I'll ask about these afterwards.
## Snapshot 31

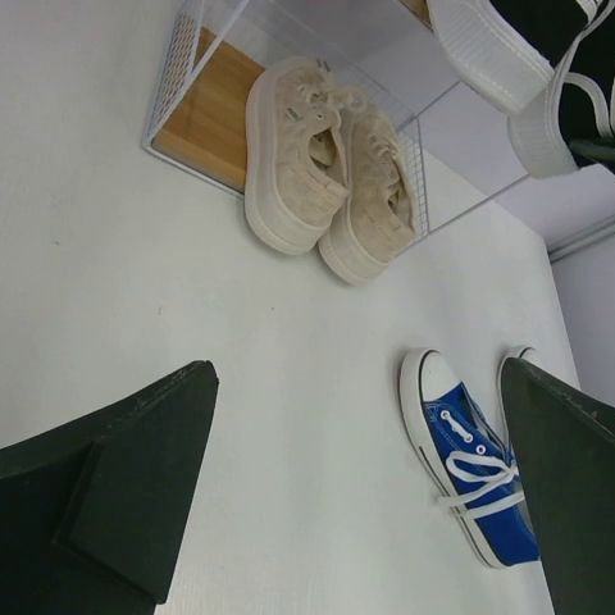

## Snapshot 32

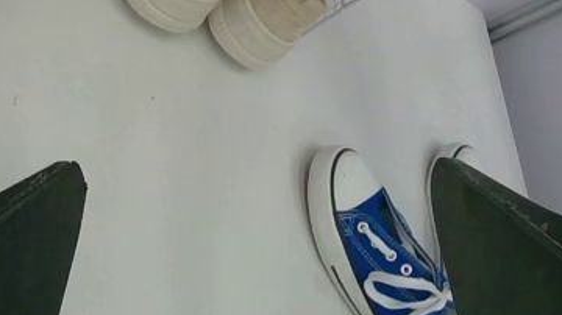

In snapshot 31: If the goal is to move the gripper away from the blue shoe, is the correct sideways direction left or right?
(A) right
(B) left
B
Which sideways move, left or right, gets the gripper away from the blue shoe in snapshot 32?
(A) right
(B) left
B
